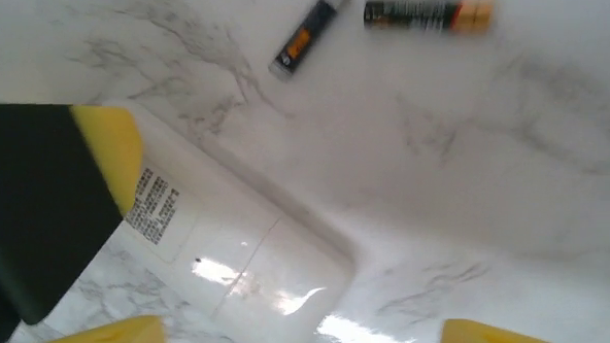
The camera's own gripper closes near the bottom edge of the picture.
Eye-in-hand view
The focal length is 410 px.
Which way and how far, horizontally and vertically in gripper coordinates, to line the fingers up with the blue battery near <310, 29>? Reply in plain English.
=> The alignment correction needed for the blue battery near <310, 29> in gripper coordinates is 0.1 inches to the right and 2.4 inches up.
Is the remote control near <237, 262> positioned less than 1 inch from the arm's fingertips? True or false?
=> false
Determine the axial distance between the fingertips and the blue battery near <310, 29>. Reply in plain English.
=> Around 3.6 inches forward.
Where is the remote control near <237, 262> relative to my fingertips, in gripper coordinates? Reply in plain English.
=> It's 1.0 inches to the left, 0.9 inches down and 2.3 inches forward in the gripper's frame.
